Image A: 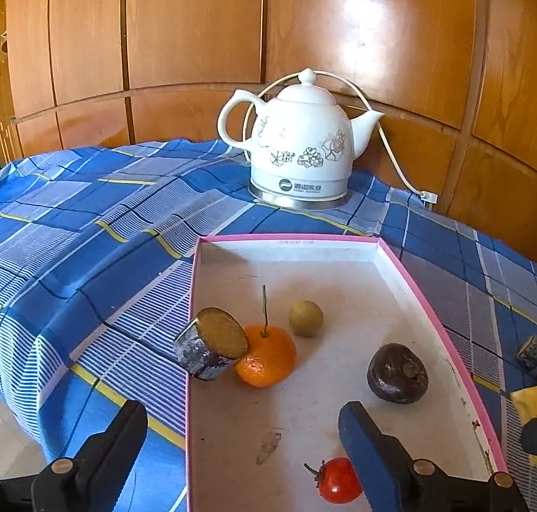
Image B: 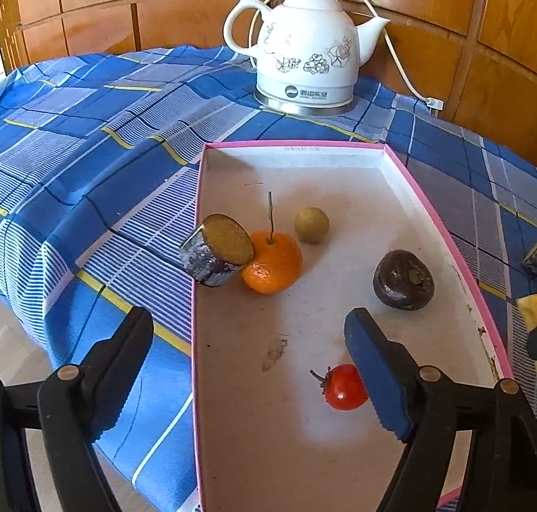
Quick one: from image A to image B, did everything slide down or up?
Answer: Up.
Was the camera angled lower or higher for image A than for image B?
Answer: Higher.
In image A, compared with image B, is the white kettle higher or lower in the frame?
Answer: Lower.
